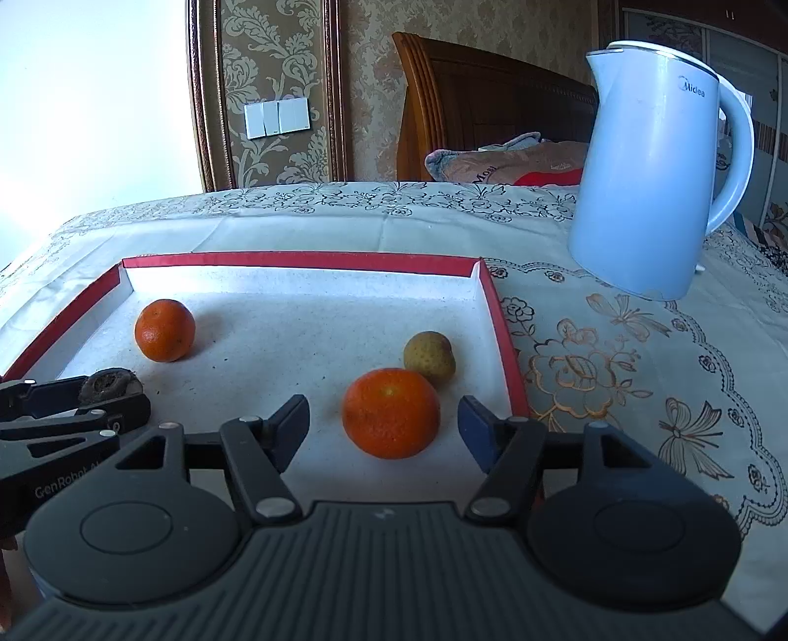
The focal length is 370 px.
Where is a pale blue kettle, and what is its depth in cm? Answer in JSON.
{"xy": [655, 173], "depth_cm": 23.2}
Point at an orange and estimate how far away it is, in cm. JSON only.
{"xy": [390, 413], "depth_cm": 14.9}
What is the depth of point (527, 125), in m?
1.35
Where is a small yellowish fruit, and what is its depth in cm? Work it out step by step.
Position in the image: (429, 356)
Edge pixels: (408, 341), (455, 371)
Size in the image = √((455 - 408)² + (371 - 341)²) = 56 px
Real size ≈ 3.0 cm
Depth = focal length × real size / size in the image = 370 × 3.0 / 56 = 19.8 cm
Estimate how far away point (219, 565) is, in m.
0.04
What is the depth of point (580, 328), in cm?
23.9
